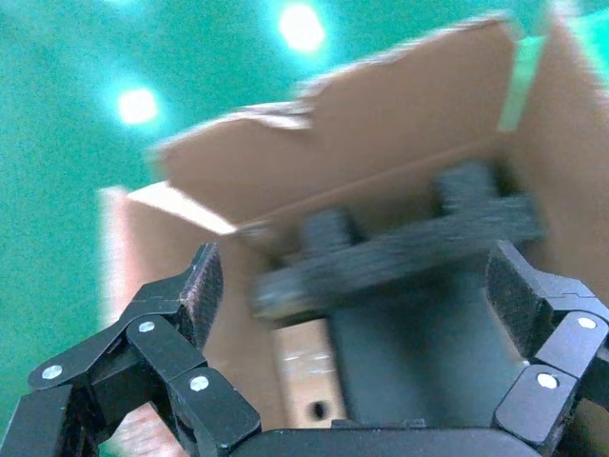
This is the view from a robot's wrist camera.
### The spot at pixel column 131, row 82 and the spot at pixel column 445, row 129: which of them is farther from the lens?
Between the spot at pixel column 131, row 82 and the spot at pixel column 445, row 129, the one lying at greater depth is the spot at pixel column 131, row 82.

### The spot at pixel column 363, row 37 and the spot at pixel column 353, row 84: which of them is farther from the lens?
Between the spot at pixel column 363, row 37 and the spot at pixel column 353, row 84, the one lying at greater depth is the spot at pixel column 363, row 37.

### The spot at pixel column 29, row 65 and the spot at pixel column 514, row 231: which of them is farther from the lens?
Between the spot at pixel column 29, row 65 and the spot at pixel column 514, row 231, the one lying at greater depth is the spot at pixel column 29, row 65.

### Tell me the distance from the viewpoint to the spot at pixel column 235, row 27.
Measured from the camera, the spot at pixel column 235, row 27 is 48 cm away.

